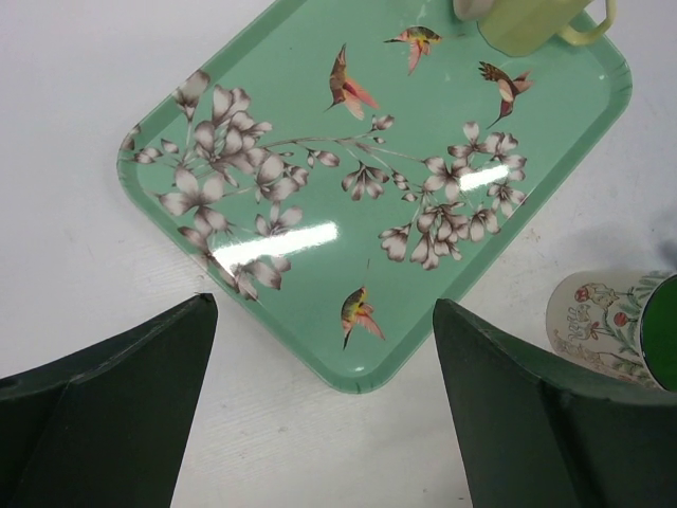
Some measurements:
How far do I shift left or right to line up with the yellow-green mug @ (515, 26) in inches? Digits only. Positive means right. 6.5
How big is the sideways gap from the hand to the handle @ (577, 37), and which way in inches? Digits only. Count right as positive. 9.4
would 34 inches of forward travel leave the gripper short of the handle @ (577, 37)
(Y/N) N.
Determine the axial distance between the fingertips and the yellow-green mug @ (515, 26). Report lengths in inches. Digits only. 12.9
Question for the scene: gripper goes 3 inches ahead in its facing direction — is the tray @ (334, 221) still beyond it? (Y/N) Y.
